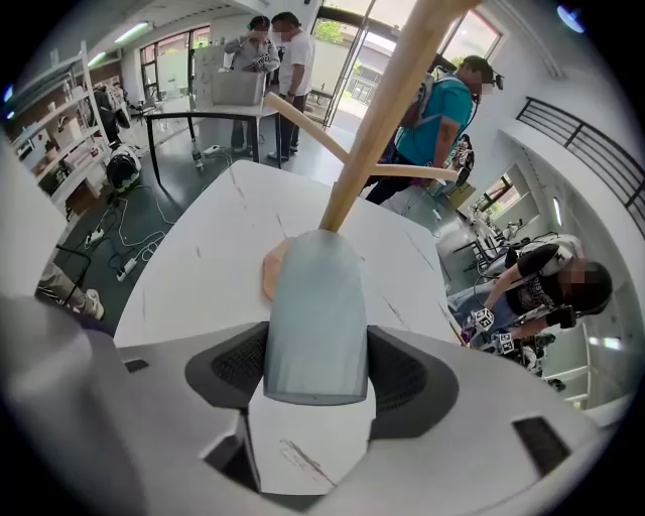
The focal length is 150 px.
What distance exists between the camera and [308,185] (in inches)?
16.82

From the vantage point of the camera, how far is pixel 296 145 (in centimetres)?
195.0

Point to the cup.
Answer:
(314,312)

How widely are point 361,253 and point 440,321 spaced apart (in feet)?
0.94

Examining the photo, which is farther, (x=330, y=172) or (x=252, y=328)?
(x=330, y=172)

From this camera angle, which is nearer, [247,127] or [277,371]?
[277,371]

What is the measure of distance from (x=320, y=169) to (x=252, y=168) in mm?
1856

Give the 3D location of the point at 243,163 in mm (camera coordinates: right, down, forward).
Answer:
(-238, -282, 405)

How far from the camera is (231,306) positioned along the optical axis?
225 millimetres

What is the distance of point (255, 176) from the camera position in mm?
390

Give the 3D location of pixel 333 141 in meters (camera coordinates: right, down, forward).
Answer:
(0.010, -0.084, 0.098)

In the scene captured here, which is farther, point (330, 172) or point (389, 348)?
point (330, 172)

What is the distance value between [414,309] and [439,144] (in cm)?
102.6

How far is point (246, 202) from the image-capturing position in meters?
0.34

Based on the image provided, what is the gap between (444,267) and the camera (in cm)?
181.0

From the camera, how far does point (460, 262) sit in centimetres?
201.5

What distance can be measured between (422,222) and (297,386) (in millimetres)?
2749

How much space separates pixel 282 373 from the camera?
6.1cm
